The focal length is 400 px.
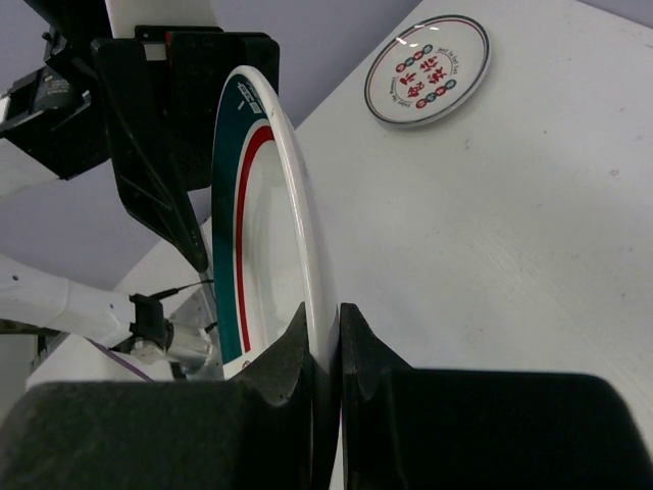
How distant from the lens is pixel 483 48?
57.6cm

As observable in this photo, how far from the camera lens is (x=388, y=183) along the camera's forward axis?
0.607 m

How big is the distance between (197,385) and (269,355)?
5.9 cm

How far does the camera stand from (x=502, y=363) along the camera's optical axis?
1.441 ft

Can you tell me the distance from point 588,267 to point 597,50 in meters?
0.288

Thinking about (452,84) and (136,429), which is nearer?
(136,429)

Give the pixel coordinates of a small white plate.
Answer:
(429, 69)

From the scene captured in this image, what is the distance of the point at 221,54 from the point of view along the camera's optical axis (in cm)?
22.8

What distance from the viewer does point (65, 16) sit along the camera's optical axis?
0.232 meters

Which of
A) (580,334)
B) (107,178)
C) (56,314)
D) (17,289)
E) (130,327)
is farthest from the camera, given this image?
(107,178)

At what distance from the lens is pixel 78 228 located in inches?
30.84

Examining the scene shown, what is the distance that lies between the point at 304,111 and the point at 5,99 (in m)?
0.568

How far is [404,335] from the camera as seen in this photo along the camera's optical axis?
20.14 inches

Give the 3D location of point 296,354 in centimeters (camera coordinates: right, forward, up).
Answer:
(-0.8, 9.2, -2.5)

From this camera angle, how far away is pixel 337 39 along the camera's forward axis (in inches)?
28.90

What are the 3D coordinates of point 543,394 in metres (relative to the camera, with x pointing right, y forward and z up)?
(0.018, 0.033, -0.012)

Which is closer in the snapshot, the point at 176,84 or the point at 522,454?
the point at 522,454

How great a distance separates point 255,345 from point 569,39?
1.881 ft
